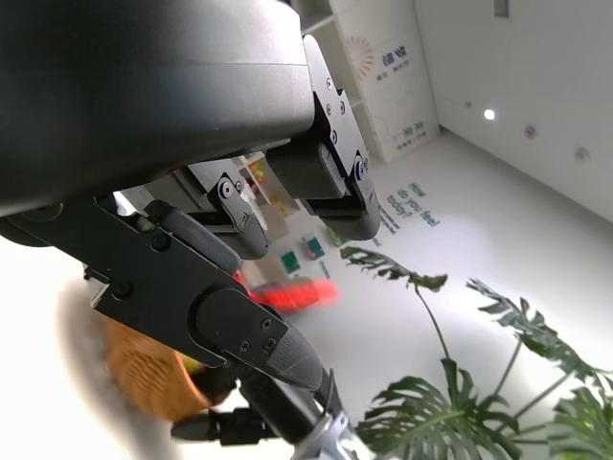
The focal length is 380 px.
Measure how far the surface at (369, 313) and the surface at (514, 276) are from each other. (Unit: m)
1.10 m
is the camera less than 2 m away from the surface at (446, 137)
No
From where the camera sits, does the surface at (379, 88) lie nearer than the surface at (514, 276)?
No
